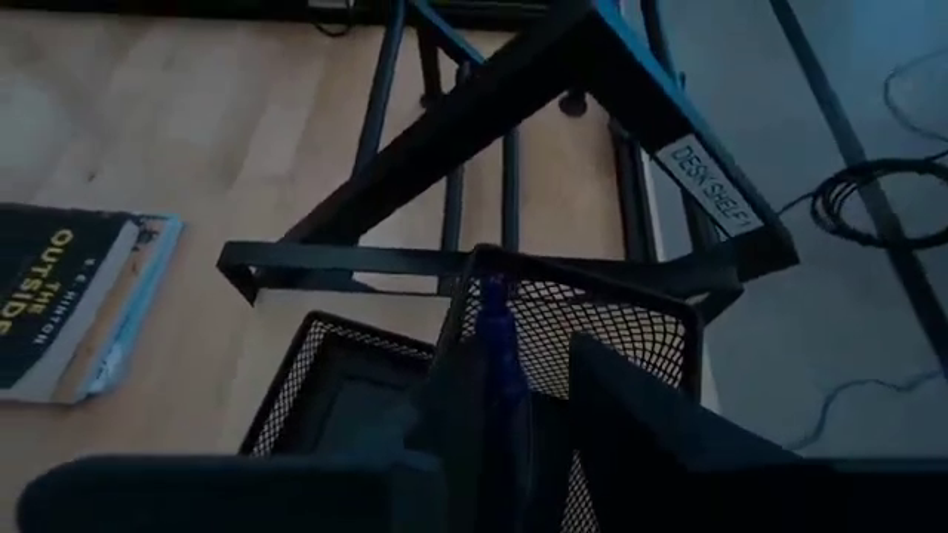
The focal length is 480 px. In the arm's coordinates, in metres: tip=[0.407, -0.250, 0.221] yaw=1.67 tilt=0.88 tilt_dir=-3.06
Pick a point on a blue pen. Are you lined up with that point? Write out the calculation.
Blue pen: at (498, 333)
Spot straight below the gripper: (482, 473)
Gap right in the image: about -0.006 m (measured parallel to the ground, though from here the point appears right of the landing spot)
Gap up in the image: about 0.002 m
Image right, in the arm's axes = (cos(yaw), sin(yaw)) = (cos(1.67), sin(1.67)) = (-0.099, 0.995)
Image up, in the arm's axes = (-sin(yaw), cos(yaw)) = (-0.995, -0.099)
Move = gap right * image right + gap up * image up = -0.006 * (-0.099, 0.995) + 0.002 * (-0.995, -0.099) = (-0.001, -0.006) m
New position = tip + move = (0.407, -0.250) + (-0.001, -0.006) = (0.406, -0.256) m
Length of the move = sqrt((-0.001)^2 + (-0.006)^2) = 0.006 m
Lined up (within 0.02 m)? 0.006 < 0.02, so yes
